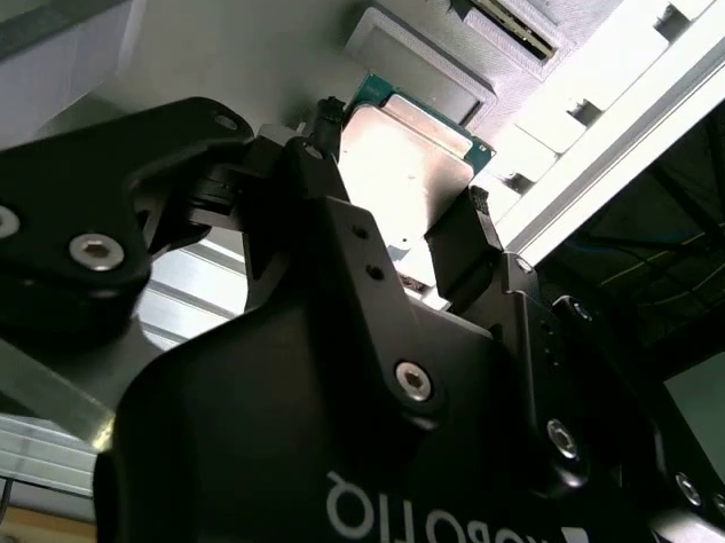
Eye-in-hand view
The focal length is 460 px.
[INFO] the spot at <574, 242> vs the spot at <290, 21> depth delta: 101 cm
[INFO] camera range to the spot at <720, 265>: 126 cm
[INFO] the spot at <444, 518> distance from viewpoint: 6 cm
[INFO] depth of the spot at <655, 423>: 10 cm
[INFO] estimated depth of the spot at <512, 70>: 17 cm
